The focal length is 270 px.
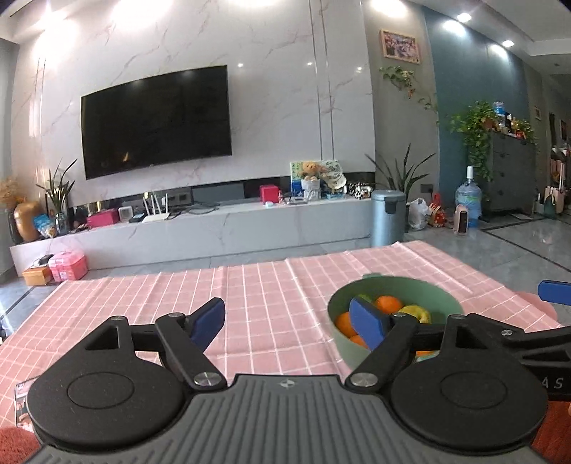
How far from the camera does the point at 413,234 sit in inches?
79.25

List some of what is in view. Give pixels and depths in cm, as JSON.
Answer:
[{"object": "green bowl", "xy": [443, 296], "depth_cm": 34.9}]

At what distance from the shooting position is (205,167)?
1.886 meters

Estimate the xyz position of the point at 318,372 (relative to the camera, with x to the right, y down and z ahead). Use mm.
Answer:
(43, 184, 332)

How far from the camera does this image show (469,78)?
1.981 metres

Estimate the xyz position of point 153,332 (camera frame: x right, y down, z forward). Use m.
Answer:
(-0.051, 0.036, 0.088)

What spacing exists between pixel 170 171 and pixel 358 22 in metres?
2.039

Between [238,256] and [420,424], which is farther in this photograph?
[238,256]

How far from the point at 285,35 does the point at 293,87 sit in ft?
1.550

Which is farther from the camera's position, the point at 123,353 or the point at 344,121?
the point at 344,121

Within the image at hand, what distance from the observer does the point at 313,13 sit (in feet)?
5.292

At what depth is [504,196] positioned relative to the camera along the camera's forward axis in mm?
2157

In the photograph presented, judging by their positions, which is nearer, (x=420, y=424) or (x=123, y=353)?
(x=420, y=424)

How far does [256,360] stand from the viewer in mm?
362

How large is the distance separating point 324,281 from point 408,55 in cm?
246.1

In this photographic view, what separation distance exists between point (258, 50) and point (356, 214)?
58.69 inches

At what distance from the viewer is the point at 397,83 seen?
76.58 inches

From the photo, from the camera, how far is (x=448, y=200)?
2.352 metres
